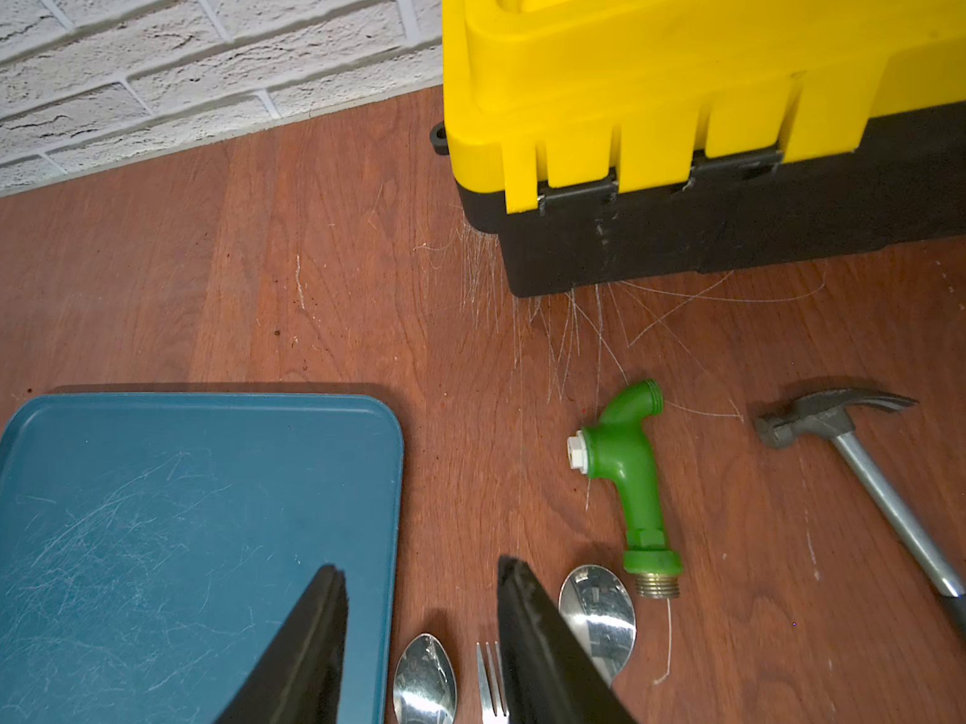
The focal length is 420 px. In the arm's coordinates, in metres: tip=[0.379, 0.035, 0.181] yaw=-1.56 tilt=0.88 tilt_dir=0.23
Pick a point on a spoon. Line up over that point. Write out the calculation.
Spoon: pixel (423, 680)
Going straight down, the gripper lands at: (500, 558)
Offset right in the image ≈ -0.042 m
Offset up in the image ≈ -0.055 m
Image right, in the arm's axes = (cos(yaw), sin(yaw)) = (cos(-1.56), sin(-1.56)) = (0.011, -1.000)
Image up, in the arm's axes = (-sin(yaw), cos(yaw)) = (1.000, 0.011)
Move = offset right × image right + offset up × image up = -0.042 × (0.011, -1.000) + (-0.055) × (1.000, 0.011) = (-0.055, 0.041) m
Target = tip + move = (0.379, 0.035) + (-0.055, 0.041) = (0.324, 0.076) m
Distance to move = √((-0.055)² + 0.041²) = 0.069 m
Lined up to begin with (within 0.02 m)? 0.069 ≥ 0.02, so no
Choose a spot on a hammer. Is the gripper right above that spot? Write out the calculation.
Hammer: pixel (885, 501)
Going straight down, the gripper lands at: (500, 558)
Offset right in the image ≈ 0.184 m
Offset up in the image ≈ 0.027 m
Image right, in the arm's axes = (cos(yaw), sin(yaw)) = (cos(-1.56), sin(-1.56)) = (0.011, -1.000)
Image up, in the arm's axes = (-sin(yaw), cos(yaw)) = (1.000, 0.011)
Move = offset right × image right + offset up × image up = 0.184 × (0.011, -1.000) + 0.027 × (1.000, 0.011) = (0.029, -0.184) m
Target = tip + move = (0.379, 0.035) + (0.029, -0.184) = (0.408, -0.149) m
Distance to move = √(0.029² + (-0.184)²) = 0.186 m
Lined up (within 0.02 m)? 0.186 ≥ 0.02, so no
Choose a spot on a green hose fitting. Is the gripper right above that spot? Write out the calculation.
Green hose fitting: pixel (626, 475)
Going straight down, the gripper lands at: (500, 558)
Offset right in the image ≈ 0.069 m
Offset up in the image ≈ 0.039 m
Image right, in the arm's axes = (cos(yaw), sin(yaw)) = (cos(-1.56), sin(-1.56)) = (0.011, -1.000)
Image up, in the arm's axes = (-sin(yaw), cos(yaw)) = (1.000, 0.011)
Move = offset right × image right + offset up × image up = 0.069 × (0.011, -1.000) + 0.039 × (1.000, 0.011) = (0.040, -0.069) m
Target = tip + move = (0.379, 0.035) + (0.040, -0.069) = (0.419, -0.034) m
Distance to move = √(0.040² + (-0.069)²) = 0.080 m
Lined up (within 0.02 m)? 0.080 ≥ 0.02, so no
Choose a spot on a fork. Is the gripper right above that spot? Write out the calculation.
Fork: pixel (488, 682)
Going straight down, the gripper lands at: (500, 558)
Offset right in the image ≈ -0.010 m
Offset up in the image ≈ -0.057 m
Image right, in the arm's axes = (cos(yaw), sin(yaw)) = (cos(-1.56), sin(-1.56)) = (0.011, -1.000)
Image up, in the arm's axes = (-sin(yaw), cos(yaw)) = (1.000, 0.011)
Move = offset right × image right + offset up × image up = -0.010 × (0.011, -1.000) + (-0.057) × (1.000, 0.011) = (-0.057, 0.009) m
Target = tip + move = (0.379, 0.035) + (-0.057, 0.009) = (0.322, 0.044) m
Distance to move = √((-0.057)² + 0.009²) = 0.058 m
Lined up (within 0.02 m)? 0.058 ≥ 0.02, so no
